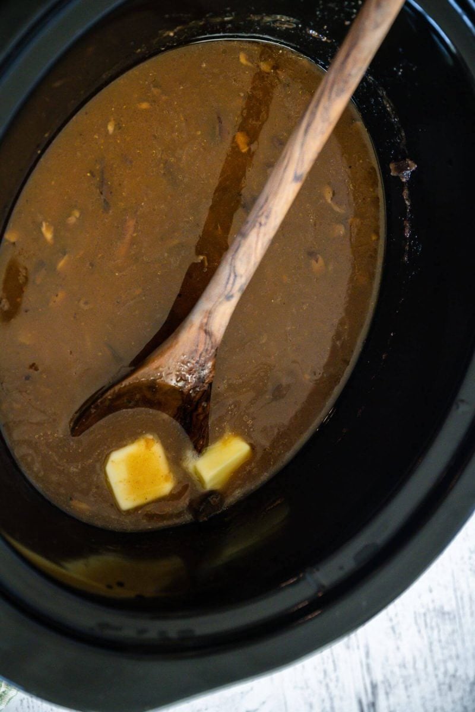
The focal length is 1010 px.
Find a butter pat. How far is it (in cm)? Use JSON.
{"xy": [139, 473], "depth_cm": 52.8}
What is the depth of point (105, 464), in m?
0.53
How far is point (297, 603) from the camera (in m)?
0.47
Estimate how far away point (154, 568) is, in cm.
51.3
